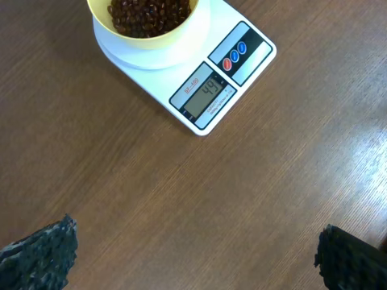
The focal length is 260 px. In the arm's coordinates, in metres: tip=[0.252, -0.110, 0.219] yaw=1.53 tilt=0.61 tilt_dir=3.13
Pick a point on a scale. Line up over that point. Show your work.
Scale: pixel (254, 59)
Going straight down, the gripper lands at: (203, 201)
Gap right in the picture ≈ 0.062 m
Gap up in the picture ≈ 0.176 m
Picture right, in the arm's axes = (cos(yaw), sin(yaw)) = (cos(1.53), sin(1.53)) = (0.041, 0.999)
Picture up, in the arm's axes = (-sin(yaw), cos(yaw)) = (-0.999, 0.041)
Move = gap right × picture right + gap up × picture up = 0.062 × (0.041, 0.999) + 0.176 × (-0.999, 0.041) = (-0.173, 0.069) m
Target = tip + move = (0.252, -0.110) + (-0.173, 0.069) = (0.079, -0.041) m
Length of the move = √((-0.173)² + 0.069²) = 0.186 m
Lined up already (within 0.02 m)? 0.186 ≥ 0.02, so no
